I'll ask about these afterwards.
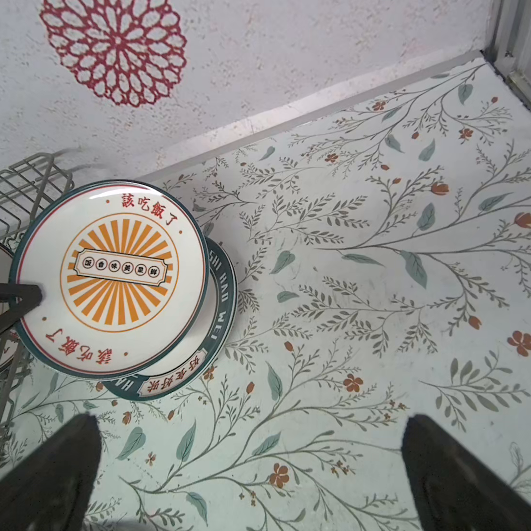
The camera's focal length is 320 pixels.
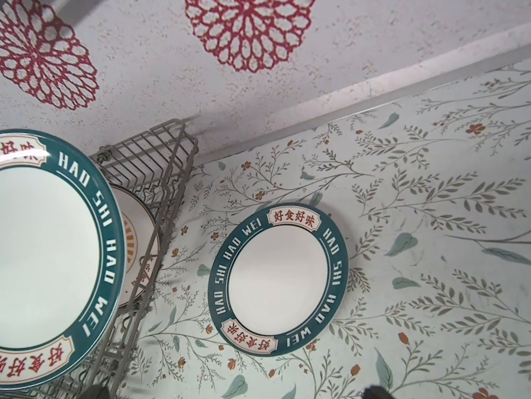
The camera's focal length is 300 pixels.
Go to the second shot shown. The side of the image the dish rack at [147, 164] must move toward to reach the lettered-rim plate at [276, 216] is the right.
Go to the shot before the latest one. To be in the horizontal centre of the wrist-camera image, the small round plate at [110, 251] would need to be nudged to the right.
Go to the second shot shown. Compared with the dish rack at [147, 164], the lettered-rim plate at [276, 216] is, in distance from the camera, closer.
